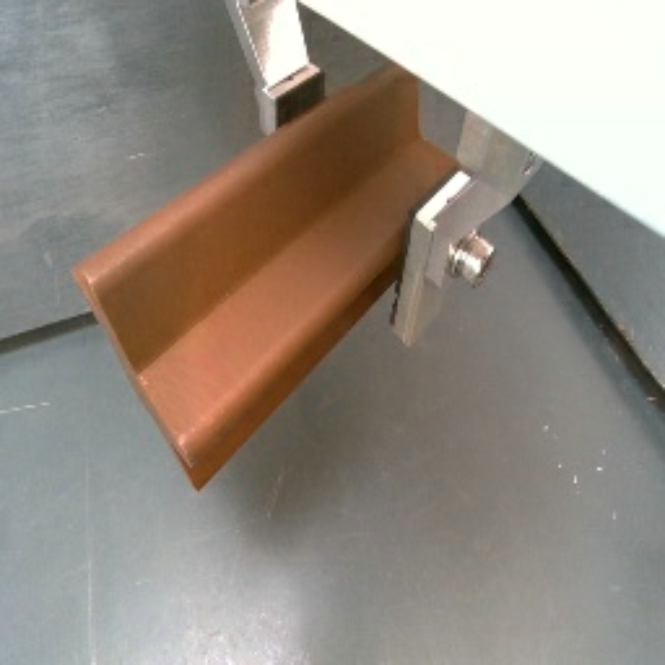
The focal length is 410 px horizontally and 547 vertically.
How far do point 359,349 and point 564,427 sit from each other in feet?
0.320

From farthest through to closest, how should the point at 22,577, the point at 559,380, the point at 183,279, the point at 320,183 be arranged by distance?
1. the point at 559,380
2. the point at 22,577
3. the point at 320,183
4. the point at 183,279

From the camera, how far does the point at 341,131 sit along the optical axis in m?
0.126

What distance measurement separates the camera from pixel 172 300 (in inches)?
4.08

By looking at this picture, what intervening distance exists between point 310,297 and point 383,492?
85 millimetres

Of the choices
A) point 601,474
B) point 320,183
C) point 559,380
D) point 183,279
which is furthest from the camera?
point 559,380

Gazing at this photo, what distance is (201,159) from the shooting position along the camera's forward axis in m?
0.201

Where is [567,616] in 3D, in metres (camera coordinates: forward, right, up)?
(0.149, 0.090, -0.078)

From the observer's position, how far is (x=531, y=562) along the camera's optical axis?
0.157m

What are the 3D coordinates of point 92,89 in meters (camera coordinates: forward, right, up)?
(0.186, -0.107, 0.085)

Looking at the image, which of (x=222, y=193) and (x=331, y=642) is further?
(x=331, y=642)

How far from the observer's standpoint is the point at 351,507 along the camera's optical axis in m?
0.166

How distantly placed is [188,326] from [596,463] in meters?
0.175

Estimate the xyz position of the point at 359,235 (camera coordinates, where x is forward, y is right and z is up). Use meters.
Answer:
(0.125, 0.011, 0.023)

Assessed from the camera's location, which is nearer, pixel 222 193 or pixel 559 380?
pixel 222 193

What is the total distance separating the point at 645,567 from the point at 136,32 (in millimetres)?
276

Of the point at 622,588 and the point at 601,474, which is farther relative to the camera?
the point at 601,474

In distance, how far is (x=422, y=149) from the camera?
144 millimetres

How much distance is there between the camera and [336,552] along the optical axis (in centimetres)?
15.8

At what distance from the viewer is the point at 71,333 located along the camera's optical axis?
0.202 metres

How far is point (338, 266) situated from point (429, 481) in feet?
0.297

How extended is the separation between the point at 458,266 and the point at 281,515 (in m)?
0.102

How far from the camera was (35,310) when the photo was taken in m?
0.192
